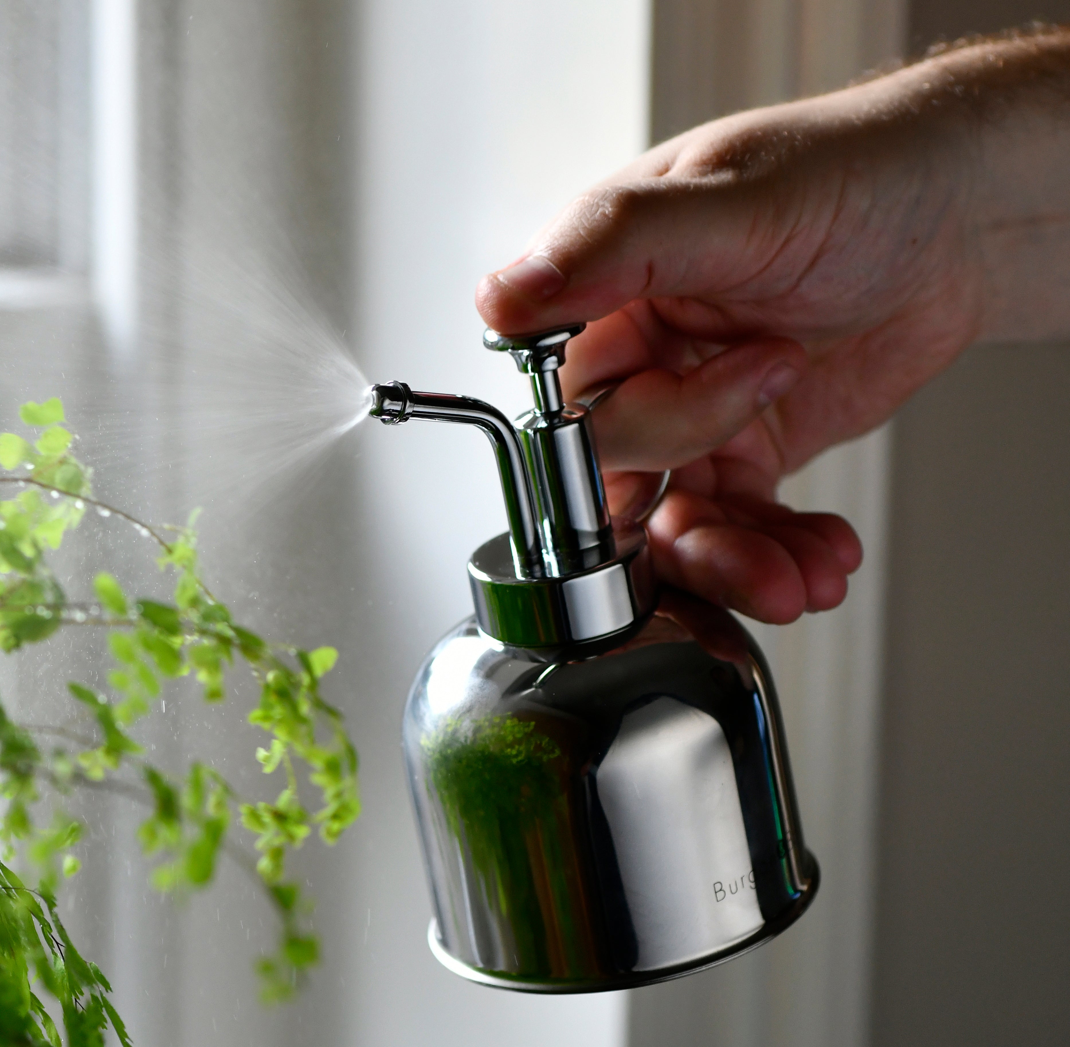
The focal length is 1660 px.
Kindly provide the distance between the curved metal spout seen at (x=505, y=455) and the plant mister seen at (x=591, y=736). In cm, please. Just about 6.7 cm.
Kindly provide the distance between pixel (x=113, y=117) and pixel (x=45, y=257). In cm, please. Just about 4.3 cm.
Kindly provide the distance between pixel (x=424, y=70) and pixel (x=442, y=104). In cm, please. Just about 1.3 cm.
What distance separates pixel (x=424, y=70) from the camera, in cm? Depth: 51.8 cm.
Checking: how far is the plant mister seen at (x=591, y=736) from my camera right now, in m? Estimated at 0.360 m.
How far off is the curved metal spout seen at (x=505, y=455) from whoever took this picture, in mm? 378 mm or so.
